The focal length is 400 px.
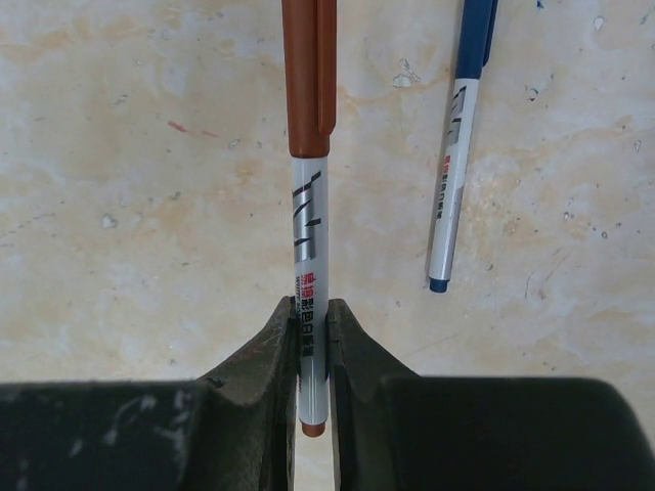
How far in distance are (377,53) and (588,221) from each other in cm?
12.8

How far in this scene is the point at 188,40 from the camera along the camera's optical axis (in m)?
0.187

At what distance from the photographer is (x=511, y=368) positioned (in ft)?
0.712

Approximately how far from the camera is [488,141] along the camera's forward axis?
0.609 feet

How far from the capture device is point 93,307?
0.236 metres

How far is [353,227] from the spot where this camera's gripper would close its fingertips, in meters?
0.066

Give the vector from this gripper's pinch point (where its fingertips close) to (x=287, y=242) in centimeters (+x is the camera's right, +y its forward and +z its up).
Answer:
(-1.7, 6.2, 2.3)

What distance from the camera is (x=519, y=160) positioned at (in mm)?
186

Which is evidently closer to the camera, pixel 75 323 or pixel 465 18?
pixel 465 18

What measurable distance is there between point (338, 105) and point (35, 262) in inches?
7.70

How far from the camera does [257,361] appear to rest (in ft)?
0.288

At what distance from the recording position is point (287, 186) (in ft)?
0.663

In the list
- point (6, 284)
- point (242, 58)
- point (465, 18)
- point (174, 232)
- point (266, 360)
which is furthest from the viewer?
point (6, 284)

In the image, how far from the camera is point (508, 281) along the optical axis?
0.204 m

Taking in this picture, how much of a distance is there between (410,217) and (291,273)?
0.227 feet

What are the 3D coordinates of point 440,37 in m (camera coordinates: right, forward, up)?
(0.050, 0.176, 0.093)

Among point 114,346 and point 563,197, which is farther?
point 114,346

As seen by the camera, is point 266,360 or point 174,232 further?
point 174,232

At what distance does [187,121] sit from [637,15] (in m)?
0.204

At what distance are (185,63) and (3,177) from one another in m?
0.124

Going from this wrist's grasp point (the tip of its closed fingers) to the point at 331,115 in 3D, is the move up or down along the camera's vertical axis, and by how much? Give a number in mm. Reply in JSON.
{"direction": "up", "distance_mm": 54}

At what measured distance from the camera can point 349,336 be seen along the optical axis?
0.105 metres

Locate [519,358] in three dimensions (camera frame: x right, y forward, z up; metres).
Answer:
(0.104, 0.215, -0.059)

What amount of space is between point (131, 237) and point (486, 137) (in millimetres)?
191

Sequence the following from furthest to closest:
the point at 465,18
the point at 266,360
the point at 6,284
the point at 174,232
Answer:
the point at 6,284
the point at 174,232
the point at 465,18
the point at 266,360

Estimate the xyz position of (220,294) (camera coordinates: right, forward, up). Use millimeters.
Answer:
(-60, 224, -25)

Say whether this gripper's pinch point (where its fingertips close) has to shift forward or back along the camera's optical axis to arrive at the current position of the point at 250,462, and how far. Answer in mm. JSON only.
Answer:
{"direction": "back", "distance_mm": 94}
